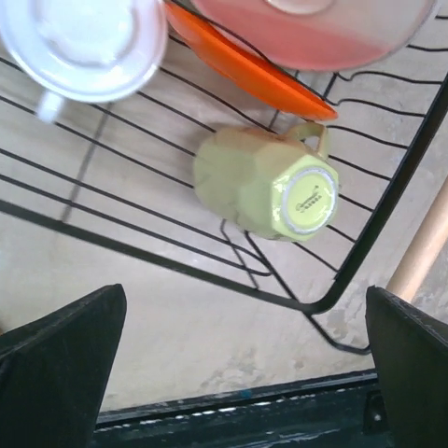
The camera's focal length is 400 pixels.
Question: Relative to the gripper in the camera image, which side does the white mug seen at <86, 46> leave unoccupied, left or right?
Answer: right

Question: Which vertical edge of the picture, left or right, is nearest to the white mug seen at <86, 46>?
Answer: left

